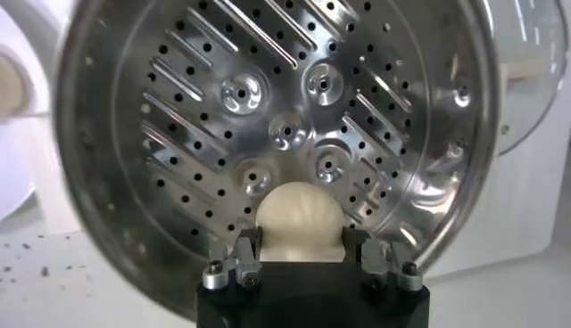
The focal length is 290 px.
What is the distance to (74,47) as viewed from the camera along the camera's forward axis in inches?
7.85

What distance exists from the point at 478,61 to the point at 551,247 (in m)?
0.56

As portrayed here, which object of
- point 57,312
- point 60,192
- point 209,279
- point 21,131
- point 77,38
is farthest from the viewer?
point 57,312

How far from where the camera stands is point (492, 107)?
241mm

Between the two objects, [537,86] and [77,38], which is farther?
[537,86]

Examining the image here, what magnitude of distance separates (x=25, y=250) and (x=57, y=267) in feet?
0.14

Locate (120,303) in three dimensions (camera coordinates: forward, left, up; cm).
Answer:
(40.7, 23.6, -19.4)

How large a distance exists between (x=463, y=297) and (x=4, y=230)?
66.4 cm

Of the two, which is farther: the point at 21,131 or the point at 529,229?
the point at 529,229

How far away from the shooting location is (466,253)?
51.9cm

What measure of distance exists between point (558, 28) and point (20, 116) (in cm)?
72.5

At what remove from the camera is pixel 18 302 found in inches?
14.88

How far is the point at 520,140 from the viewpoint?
1.578ft

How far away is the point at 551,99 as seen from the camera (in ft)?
1.55

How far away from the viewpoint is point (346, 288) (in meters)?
0.14

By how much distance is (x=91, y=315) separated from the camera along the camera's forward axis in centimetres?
40.2

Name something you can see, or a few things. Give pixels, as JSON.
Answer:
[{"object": "cream-white baozi", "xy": [299, 220]}]

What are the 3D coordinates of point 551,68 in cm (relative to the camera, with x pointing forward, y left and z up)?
(45.9, -41.6, 15.4)
